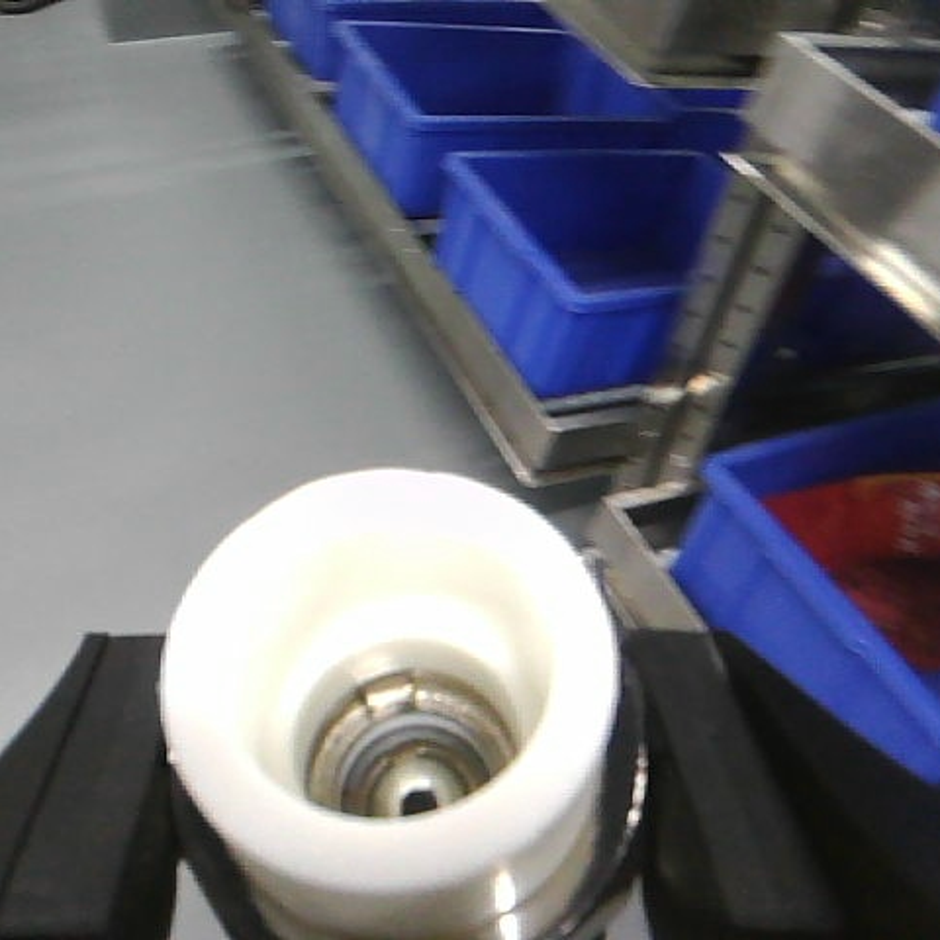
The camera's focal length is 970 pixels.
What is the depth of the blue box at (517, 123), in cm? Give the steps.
Actual size ≈ 52.8 cm
Opposite edges: (340, 117), (661, 129)
Size in the image = √((661 − 340)² + (129 − 117)²) = 321 px
Depth = focal length × actual size ÷ size in the image = 970 × 52.8 ÷ 321 = 159.6 cm
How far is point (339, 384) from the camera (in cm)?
167.1
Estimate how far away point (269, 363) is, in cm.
169.7
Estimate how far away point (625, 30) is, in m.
0.980
